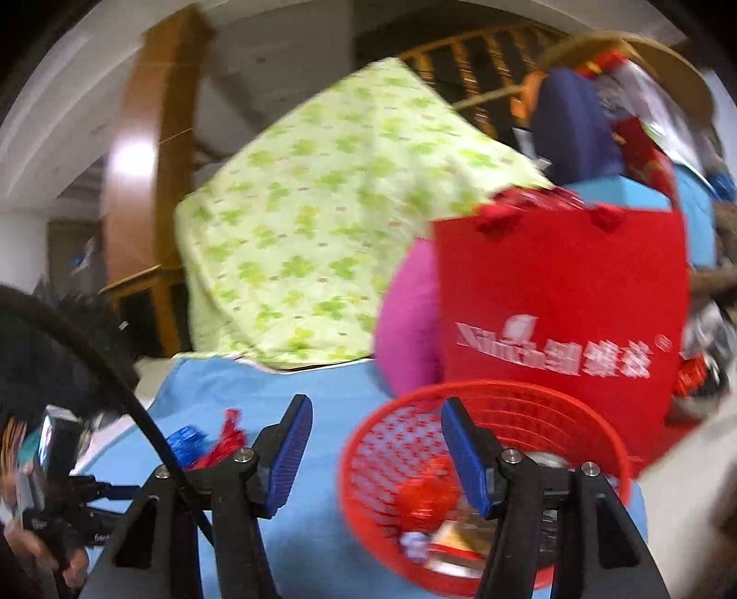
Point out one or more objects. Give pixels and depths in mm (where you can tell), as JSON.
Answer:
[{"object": "red plastic wad", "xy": [426, 500]}, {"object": "crumpled blue wrapper", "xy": [184, 443], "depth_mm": 367}, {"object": "red mesh basket", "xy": [383, 443]}, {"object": "red ribbon scrap", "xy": [228, 443], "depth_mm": 387}, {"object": "red paper bag", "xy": [562, 295], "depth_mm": 224}]

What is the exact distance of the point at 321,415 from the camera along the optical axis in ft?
1.756

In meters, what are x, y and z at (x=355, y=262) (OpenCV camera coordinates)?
(-0.061, -0.227, 1.061)

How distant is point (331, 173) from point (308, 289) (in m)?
0.486

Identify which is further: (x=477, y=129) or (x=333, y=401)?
(x=477, y=129)

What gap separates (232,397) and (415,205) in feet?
2.414

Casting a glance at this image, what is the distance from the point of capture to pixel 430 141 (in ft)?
2.378

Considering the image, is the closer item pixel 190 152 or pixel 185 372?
pixel 185 372

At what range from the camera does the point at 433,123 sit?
0.787 metres

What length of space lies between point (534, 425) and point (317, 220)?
1025mm

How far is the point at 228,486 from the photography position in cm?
6.1

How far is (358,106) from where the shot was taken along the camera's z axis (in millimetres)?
995

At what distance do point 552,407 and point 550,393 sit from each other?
15mm

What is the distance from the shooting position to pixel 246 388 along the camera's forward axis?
702 millimetres

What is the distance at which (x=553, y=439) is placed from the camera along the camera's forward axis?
9.11 inches

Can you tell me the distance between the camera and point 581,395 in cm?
23.0

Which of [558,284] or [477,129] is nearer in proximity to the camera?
[558,284]

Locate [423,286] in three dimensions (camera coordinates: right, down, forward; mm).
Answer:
(98, -67, 529)
